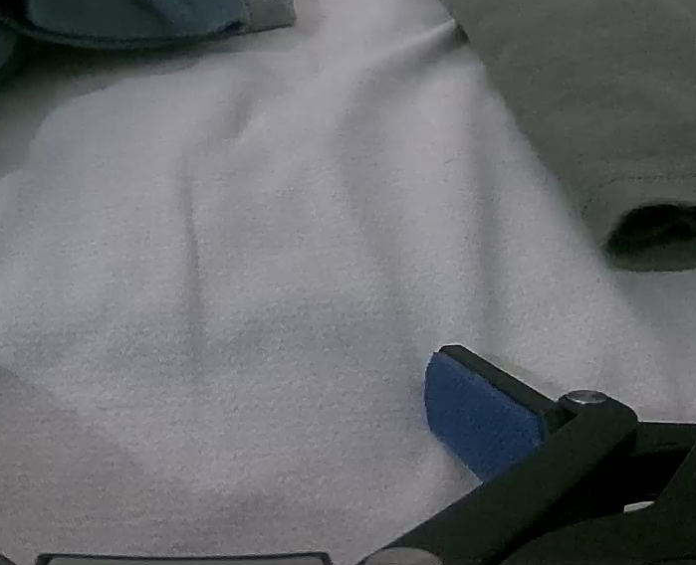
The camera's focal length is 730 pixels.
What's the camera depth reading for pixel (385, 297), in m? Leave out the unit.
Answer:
0.172
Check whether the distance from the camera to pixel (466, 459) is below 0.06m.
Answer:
No.
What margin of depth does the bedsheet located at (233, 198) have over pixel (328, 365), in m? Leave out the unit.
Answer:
0.032
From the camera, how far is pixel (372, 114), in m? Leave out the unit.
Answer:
0.224
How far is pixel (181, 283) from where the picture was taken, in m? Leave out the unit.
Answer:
0.167
